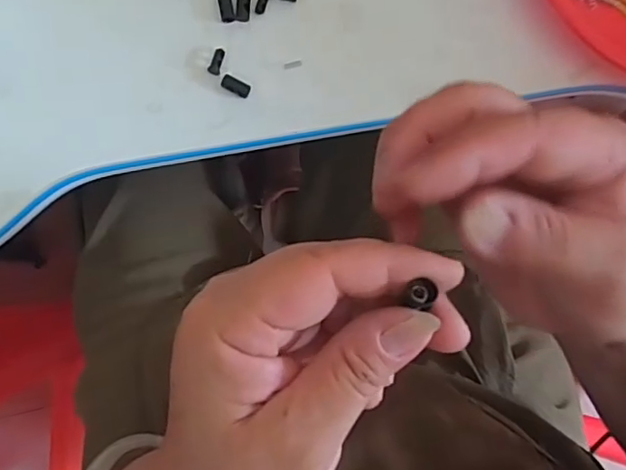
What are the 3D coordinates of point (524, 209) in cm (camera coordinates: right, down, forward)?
(6.5, -0.8, 17.3)

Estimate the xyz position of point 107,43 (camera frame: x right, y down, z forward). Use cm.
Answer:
(-13.4, -12.4, 36.4)

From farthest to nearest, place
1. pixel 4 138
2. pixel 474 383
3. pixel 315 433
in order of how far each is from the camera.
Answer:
1. pixel 474 383
2. pixel 4 138
3. pixel 315 433

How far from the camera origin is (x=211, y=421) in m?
0.16

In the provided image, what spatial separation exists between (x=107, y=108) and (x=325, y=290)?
26.1 centimetres

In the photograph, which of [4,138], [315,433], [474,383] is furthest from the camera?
[474,383]

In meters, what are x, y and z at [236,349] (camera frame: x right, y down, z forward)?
(-0.022, 0.033, 0.162)

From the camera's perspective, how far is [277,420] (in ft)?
0.53

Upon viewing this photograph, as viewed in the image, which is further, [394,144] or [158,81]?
[158,81]

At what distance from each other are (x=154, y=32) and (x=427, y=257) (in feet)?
0.91

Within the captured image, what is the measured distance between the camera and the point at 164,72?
1.194ft

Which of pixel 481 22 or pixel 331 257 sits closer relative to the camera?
pixel 331 257

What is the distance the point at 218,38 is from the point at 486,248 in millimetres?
261

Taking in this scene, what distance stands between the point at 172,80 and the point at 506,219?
26.2 centimetres

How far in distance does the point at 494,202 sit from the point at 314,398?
80mm

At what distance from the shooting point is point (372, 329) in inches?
6.55

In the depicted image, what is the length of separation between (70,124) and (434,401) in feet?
0.95

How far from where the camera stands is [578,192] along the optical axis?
0.18 m

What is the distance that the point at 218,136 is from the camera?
14.15 inches

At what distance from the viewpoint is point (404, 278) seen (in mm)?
163

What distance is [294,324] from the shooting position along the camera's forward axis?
16.2 cm

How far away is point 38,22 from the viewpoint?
0.36 metres

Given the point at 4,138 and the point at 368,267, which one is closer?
the point at 368,267
